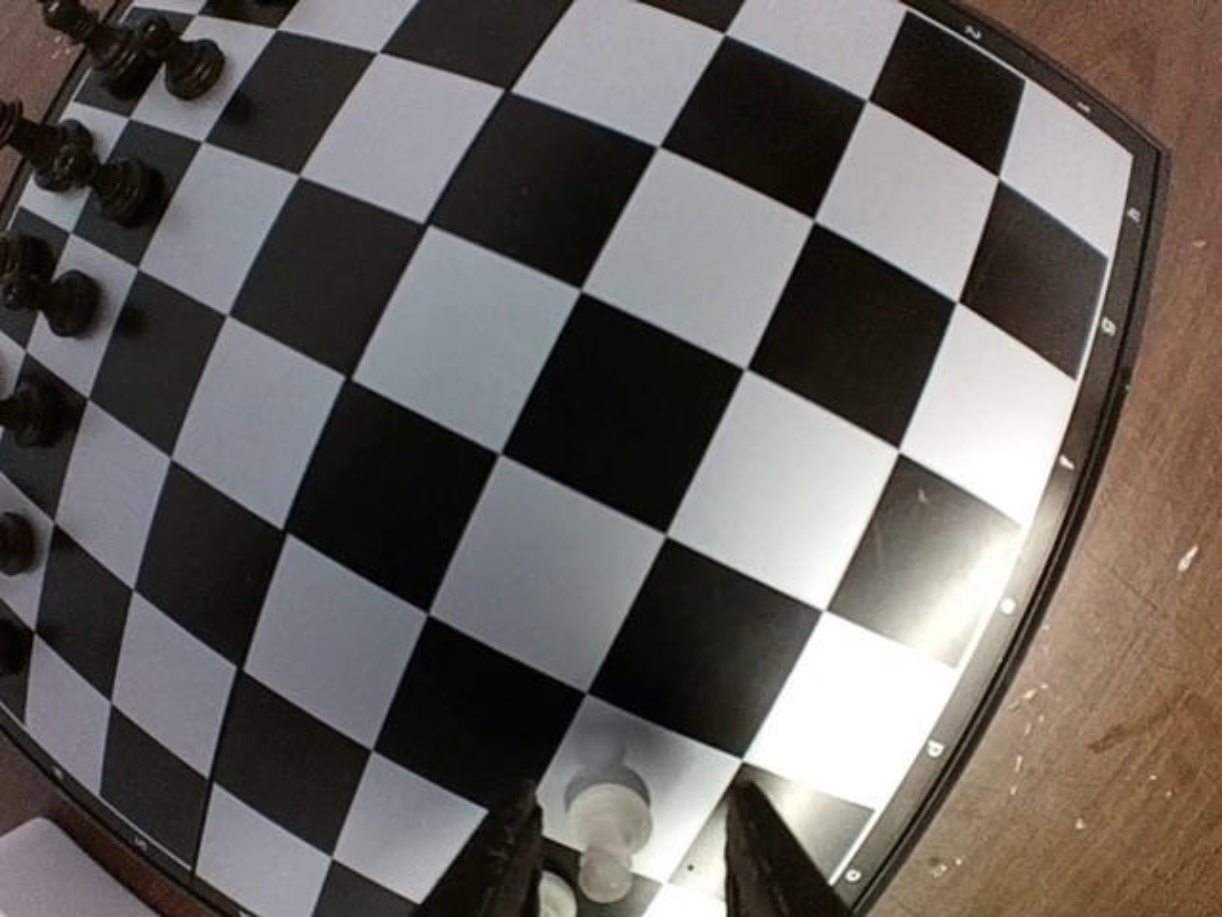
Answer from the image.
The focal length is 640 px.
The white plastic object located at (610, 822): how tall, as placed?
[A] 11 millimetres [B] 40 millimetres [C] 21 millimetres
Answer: B
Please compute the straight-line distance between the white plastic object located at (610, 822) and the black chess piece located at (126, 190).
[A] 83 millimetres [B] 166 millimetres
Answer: B
